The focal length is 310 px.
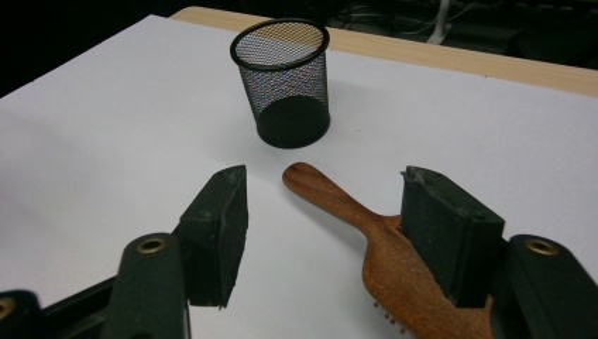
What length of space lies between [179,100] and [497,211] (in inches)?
14.69

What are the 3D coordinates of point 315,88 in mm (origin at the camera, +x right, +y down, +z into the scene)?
(15, -73, 278)

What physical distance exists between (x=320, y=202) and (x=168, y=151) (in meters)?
0.192

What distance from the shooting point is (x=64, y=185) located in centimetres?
32.5

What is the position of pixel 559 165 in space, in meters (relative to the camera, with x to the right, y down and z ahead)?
(0.230, -0.003, 0.269)

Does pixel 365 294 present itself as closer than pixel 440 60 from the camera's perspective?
Yes

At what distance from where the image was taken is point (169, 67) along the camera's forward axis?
46.2cm

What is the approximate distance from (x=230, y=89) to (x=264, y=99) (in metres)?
0.145

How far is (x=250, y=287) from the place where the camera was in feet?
0.762

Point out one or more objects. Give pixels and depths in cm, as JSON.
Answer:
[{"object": "wooden brush", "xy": [384, 247], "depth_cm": 20.1}]

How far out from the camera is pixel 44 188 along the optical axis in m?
0.325

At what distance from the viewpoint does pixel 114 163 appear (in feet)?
1.111

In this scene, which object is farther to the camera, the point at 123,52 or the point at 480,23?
the point at 480,23

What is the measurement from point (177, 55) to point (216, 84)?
119mm

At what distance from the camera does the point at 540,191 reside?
0.838ft

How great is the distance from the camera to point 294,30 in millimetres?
300

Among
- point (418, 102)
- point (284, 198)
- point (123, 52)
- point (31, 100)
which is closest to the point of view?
point (284, 198)

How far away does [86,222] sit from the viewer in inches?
11.39
